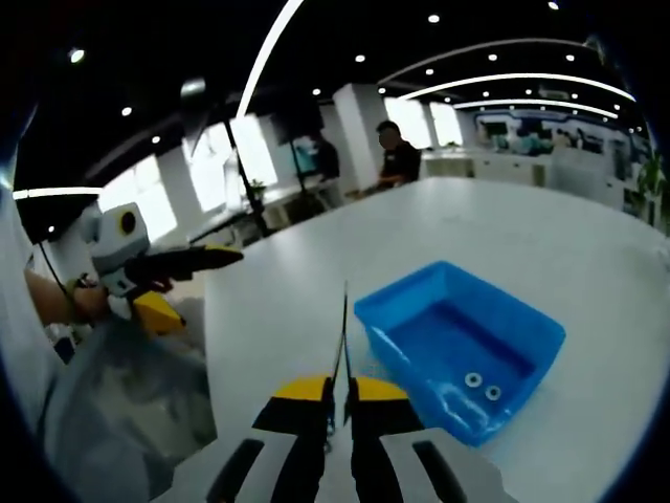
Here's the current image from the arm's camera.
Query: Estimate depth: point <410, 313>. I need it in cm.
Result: The depth is 24.6 cm.
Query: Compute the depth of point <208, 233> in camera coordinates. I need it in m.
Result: It's about 0.700 m away.
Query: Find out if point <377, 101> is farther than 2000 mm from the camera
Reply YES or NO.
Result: YES
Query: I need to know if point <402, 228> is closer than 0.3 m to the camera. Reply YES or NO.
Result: NO
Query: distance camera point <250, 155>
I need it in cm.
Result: It's roughly 361.7 cm from the lens.
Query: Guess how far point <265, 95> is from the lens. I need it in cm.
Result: Point <265, 95> sits about 303.0 cm away.
